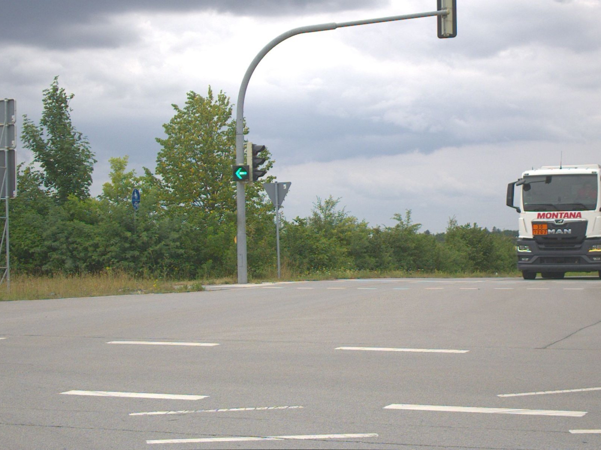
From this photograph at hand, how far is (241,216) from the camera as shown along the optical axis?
36396 mm

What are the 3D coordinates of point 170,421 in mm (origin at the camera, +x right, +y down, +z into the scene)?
(-954, 1436, 9448)

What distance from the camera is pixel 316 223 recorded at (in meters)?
40.5

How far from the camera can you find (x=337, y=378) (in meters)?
11.7

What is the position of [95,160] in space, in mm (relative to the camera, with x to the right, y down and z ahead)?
(-5789, -1818, 36194)

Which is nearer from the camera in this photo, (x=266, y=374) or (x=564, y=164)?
(x=266, y=374)

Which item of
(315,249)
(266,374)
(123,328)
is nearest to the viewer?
(266,374)

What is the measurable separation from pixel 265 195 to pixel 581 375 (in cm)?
2539

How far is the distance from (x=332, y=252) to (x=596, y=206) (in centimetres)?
914

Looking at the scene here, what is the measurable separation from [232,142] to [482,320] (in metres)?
19.6

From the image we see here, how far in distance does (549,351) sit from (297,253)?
24993mm

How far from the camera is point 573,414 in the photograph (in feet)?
30.9

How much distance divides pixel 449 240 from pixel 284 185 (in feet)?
92.1

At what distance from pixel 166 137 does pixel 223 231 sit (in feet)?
13.6

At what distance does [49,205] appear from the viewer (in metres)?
35.0

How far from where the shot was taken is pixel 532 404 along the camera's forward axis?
9.97 metres

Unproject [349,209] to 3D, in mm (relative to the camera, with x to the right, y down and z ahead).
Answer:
(1730, -528, 45359)

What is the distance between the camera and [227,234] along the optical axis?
34254 millimetres

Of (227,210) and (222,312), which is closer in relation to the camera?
(222,312)

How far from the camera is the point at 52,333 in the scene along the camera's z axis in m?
16.4

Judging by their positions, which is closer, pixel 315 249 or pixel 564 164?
pixel 564 164

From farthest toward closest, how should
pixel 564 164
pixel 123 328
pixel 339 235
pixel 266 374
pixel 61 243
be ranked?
pixel 339 235 → pixel 564 164 → pixel 61 243 → pixel 123 328 → pixel 266 374

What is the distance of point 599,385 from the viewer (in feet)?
35.8
